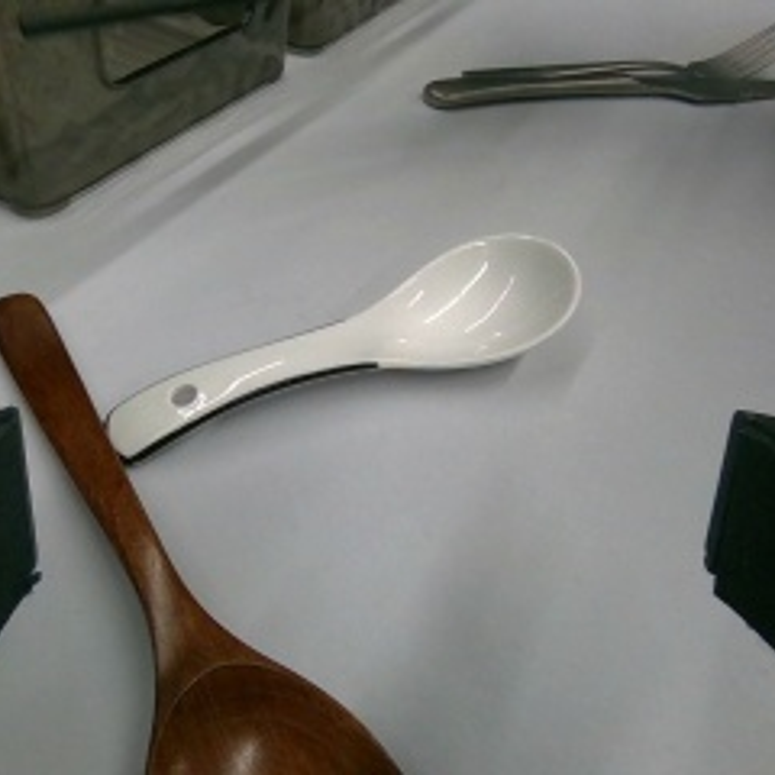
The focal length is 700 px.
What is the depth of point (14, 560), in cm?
8.1
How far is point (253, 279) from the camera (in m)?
0.22
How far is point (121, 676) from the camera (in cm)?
13.3
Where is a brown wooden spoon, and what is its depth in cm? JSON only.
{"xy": [247, 721], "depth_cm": 11.9}
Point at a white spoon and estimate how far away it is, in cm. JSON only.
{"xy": [485, 301], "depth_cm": 19.9}
